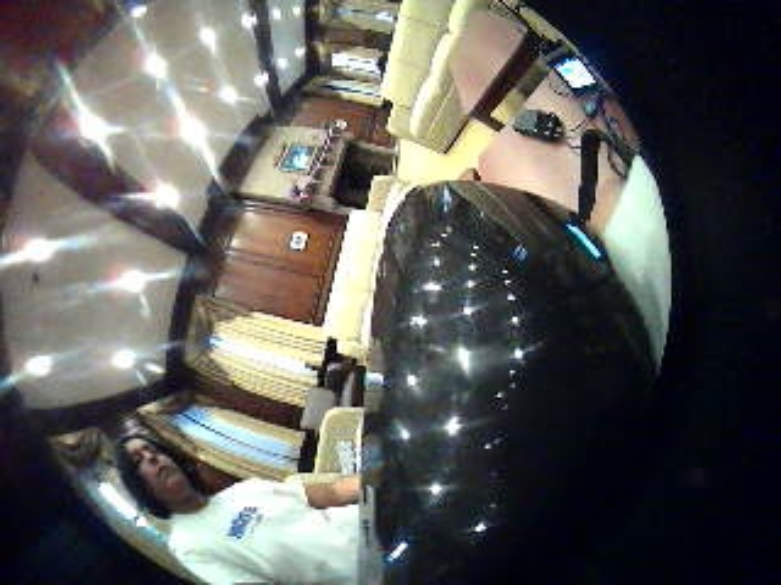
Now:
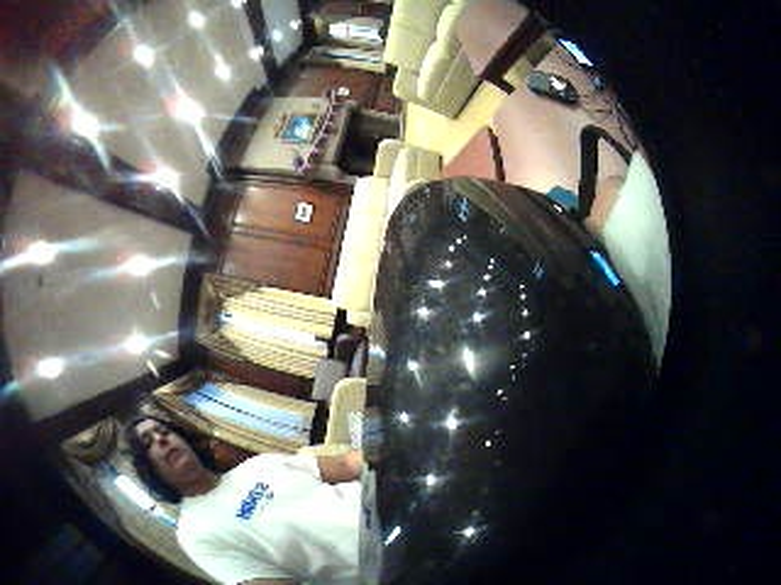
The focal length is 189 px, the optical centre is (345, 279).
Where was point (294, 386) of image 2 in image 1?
[282, 414]
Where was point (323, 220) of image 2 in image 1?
[317, 250]
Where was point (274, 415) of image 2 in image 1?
[261, 443]
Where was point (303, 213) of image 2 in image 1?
[298, 241]
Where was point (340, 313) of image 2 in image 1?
[330, 342]
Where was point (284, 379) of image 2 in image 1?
[272, 406]
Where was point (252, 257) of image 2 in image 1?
[246, 282]
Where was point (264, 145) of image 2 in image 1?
[264, 172]
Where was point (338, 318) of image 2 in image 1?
[328, 347]
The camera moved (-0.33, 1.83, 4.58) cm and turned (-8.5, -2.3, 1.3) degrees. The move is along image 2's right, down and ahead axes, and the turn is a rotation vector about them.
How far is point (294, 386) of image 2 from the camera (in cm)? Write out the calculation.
In image 1: (282, 414)
Lens distortion: too large to triangulate
Depth by eye ≈ 359.1 cm
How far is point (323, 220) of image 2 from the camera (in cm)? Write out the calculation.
In image 1: (317, 250)
Lens distortion: small
Without the rotation = (317, 250) rotated by (8.5, 2.3, -1.3) degrees = (323, 221)
Shift in y = 221 − 220 = 1 px, too small to triangulate
Depth by eye ≈ 380.6 cm
